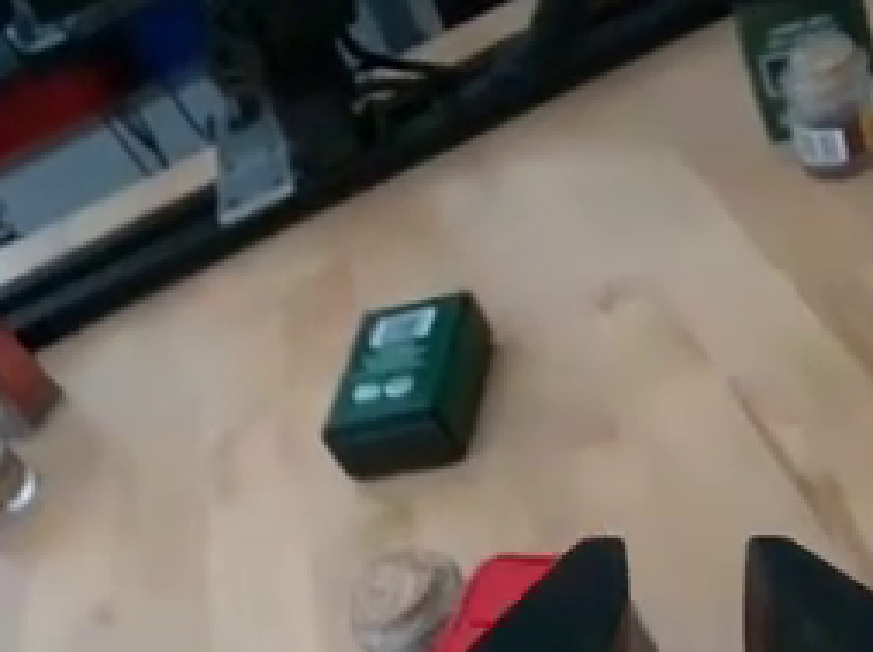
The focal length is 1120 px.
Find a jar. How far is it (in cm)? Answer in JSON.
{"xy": [833, 98], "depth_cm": 50.4}
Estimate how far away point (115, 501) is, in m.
0.546
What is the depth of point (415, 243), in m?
0.626
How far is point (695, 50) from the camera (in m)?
0.674
